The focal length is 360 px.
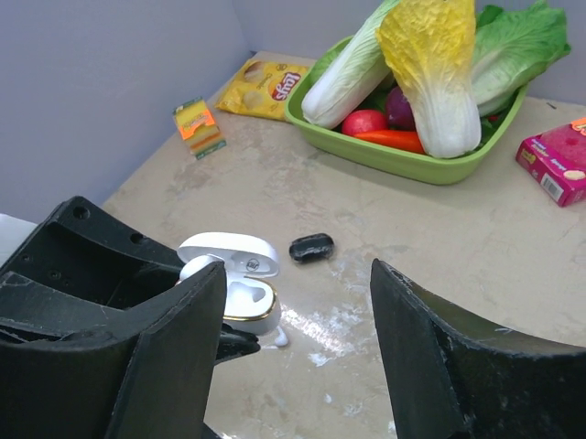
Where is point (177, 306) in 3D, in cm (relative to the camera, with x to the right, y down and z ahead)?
(-3.2, 2.1, 9.3)

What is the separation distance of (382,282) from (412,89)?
400mm

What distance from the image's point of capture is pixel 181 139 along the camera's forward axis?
78.1cm

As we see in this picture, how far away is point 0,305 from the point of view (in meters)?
0.155

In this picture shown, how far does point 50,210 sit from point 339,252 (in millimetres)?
554

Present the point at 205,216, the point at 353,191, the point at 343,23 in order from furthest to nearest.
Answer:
the point at 343,23, the point at 205,216, the point at 353,191

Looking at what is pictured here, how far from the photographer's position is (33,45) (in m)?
0.573

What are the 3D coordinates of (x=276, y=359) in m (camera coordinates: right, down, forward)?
(-0.030, 0.175, 0.466)

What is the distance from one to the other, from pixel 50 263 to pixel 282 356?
0.337 meters

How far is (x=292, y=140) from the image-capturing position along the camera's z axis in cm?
69.3

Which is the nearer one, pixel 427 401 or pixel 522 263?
pixel 427 401

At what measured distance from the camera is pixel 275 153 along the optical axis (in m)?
0.685

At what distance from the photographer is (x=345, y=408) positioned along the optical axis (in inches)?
16.34

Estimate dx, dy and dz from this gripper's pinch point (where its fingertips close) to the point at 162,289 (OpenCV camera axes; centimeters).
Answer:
(-7.8, 1.9, 5.8)

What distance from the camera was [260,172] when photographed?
26.18 inches

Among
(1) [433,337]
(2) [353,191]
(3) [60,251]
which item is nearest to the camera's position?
(1) [433,337]

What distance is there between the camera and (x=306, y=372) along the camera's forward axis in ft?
1.471

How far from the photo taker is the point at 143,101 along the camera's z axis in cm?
75.3

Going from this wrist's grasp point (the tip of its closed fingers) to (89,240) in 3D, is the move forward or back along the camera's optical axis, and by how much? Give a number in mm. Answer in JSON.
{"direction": "forward", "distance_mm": 40}

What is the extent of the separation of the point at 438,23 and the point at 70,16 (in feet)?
1.935

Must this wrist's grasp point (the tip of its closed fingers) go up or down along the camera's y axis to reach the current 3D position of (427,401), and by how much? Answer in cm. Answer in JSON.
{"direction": "down", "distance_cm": 2.3}

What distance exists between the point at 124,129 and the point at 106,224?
631 mm

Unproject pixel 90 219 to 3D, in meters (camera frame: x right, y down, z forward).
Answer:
(-0.115, -0.003, 0.196)

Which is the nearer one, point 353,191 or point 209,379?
point 209,379

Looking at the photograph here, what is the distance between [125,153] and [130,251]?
651 millimetres

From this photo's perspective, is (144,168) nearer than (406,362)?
No

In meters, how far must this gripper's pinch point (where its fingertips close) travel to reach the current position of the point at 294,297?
0.370
